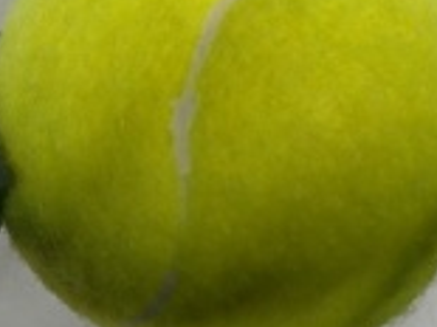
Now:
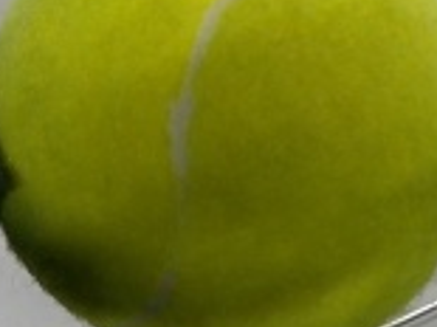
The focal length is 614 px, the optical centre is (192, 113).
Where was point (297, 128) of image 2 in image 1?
moved
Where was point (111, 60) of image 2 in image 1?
moved
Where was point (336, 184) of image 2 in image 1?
moved
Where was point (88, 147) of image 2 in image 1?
moved
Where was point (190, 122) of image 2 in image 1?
moved
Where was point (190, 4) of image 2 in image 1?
moved
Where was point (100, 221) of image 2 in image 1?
moved
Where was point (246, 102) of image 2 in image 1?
moved
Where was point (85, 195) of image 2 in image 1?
moved
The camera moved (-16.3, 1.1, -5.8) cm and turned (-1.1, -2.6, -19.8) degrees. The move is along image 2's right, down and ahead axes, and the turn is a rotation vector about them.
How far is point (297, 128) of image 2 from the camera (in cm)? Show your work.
Same point in image 1: it moved, so can't triangulate
Estimated depth ≈ 7.1 cm
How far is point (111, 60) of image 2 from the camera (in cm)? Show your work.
Same point in image 1: it moved, so can't triangulate
Estimated depth ≈ 7.2 cm
